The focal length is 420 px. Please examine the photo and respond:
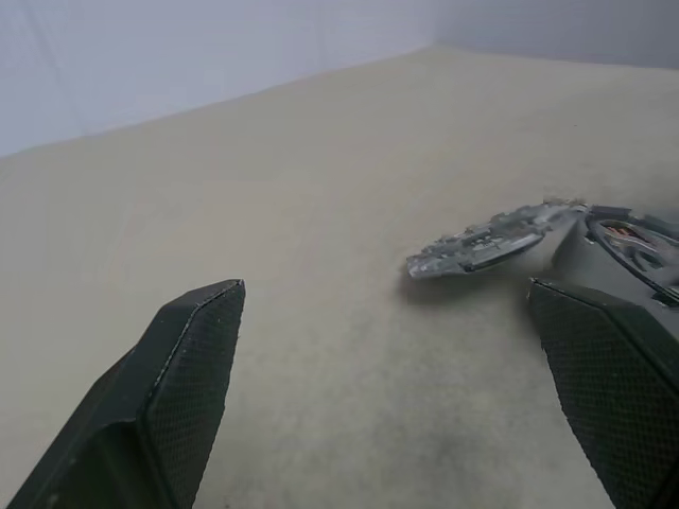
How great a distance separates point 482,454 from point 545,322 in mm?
70

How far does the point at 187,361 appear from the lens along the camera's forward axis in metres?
0.068

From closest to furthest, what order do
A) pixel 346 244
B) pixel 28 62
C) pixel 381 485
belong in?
1. pixel 381 485
2. pixel 346 244
3. pixel 28 62

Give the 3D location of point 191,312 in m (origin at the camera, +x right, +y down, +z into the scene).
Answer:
(-0.026, 0.010, 0.074)

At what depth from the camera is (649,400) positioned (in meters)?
0.063

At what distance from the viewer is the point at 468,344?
0.182 metres

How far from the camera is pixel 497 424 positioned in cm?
15.1

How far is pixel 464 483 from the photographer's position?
0.134 m

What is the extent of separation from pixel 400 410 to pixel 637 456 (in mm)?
100

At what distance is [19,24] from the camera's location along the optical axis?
48.7 cm

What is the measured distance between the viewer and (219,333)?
85 millimetres

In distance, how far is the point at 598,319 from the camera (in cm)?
7.5

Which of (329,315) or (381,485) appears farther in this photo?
(329,315)

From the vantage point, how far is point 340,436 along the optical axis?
0.152m

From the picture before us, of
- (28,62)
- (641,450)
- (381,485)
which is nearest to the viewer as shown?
(641,450)

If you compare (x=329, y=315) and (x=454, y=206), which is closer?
(x=329, y=315)

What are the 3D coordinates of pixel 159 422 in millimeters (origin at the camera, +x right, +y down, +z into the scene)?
(-26, 24, 61)

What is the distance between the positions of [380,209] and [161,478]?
0.242 metres

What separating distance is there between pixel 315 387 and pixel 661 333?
126 mm

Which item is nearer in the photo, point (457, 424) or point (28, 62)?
point (457, 424)

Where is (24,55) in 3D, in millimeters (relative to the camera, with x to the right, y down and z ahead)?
(-382, -246, 501)

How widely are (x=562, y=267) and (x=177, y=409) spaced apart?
17.7cm

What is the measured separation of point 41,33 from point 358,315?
1.844 ft
